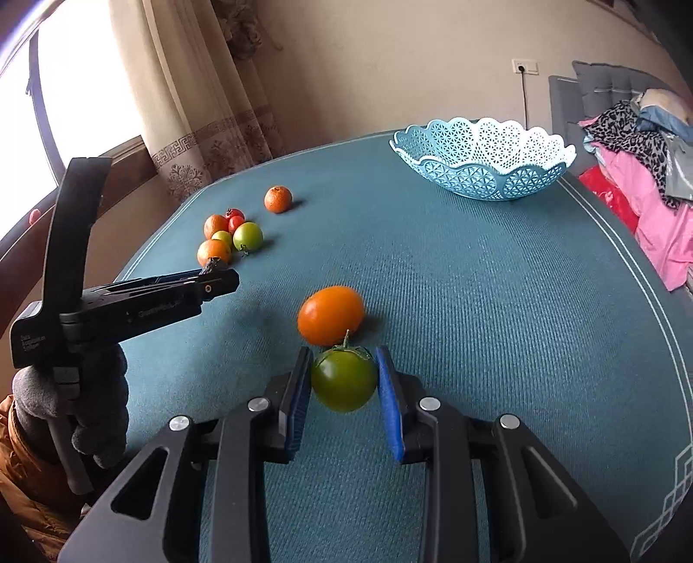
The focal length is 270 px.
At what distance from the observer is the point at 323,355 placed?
113 mm

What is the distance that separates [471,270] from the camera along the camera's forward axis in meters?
0.185

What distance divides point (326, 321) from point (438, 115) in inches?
61.23

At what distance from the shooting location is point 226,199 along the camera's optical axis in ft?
1.560

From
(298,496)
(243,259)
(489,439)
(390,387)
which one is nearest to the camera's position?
(489,439)

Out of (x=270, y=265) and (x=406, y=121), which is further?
(x=406, y=121)

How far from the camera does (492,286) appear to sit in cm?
16.9

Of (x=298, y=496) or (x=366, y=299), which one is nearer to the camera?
(x=298, y=496)

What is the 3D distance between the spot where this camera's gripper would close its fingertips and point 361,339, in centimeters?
4.5

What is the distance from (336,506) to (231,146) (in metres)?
1.071

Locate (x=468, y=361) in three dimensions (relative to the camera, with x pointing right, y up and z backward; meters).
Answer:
(0.073, -0.044, -0.139)

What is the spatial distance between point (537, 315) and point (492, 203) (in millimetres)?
145

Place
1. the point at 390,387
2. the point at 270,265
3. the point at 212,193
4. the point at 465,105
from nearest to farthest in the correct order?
1. the point at 390,387
2. the point at 270,265
3. the point at 212,193
4. the point at 465,105

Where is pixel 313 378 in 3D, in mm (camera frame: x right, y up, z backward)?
(-13, -40, -110)

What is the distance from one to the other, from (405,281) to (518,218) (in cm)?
13.7

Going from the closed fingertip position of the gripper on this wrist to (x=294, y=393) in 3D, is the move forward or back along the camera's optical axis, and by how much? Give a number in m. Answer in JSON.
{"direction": "back", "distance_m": 0.046}

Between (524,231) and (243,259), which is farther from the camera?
(243,259)

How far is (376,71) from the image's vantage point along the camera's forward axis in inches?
43.39

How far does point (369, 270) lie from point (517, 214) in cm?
16.0

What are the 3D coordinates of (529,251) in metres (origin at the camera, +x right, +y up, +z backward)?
(0.152, 0.029, -0.179)

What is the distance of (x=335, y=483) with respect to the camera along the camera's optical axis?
11.1 cm

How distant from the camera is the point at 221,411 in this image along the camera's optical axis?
0.158 meters

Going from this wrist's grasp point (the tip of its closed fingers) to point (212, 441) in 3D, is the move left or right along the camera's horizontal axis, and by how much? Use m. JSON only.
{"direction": "left", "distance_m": 0.041}

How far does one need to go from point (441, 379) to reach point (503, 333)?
50 millimetres

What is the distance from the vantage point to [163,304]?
0.117m

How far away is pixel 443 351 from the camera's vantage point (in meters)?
0.149

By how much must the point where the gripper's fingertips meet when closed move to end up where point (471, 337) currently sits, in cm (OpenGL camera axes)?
(7.8, 0.5, -2.0)
